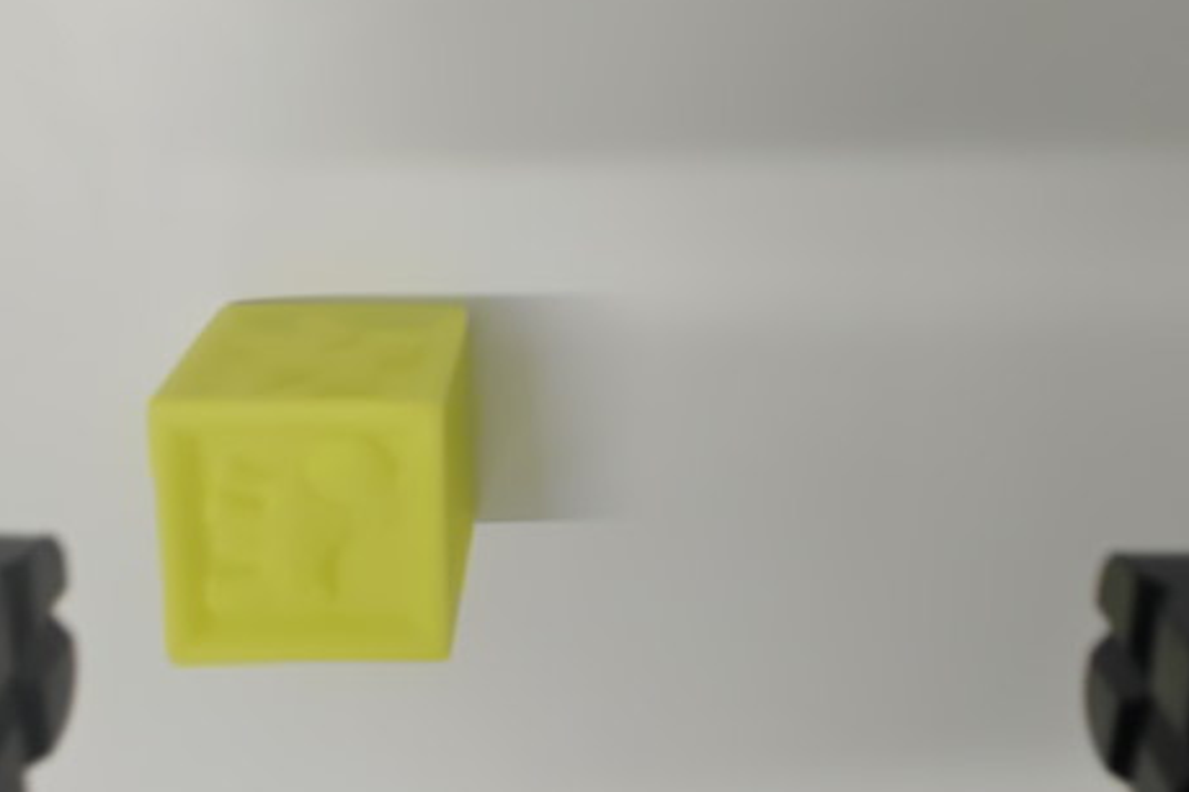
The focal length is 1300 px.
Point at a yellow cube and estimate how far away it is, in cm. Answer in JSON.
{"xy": [310, 421], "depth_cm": 24.3}
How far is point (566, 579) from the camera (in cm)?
30.4
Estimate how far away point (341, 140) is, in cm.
27.8
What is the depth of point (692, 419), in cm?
29.4
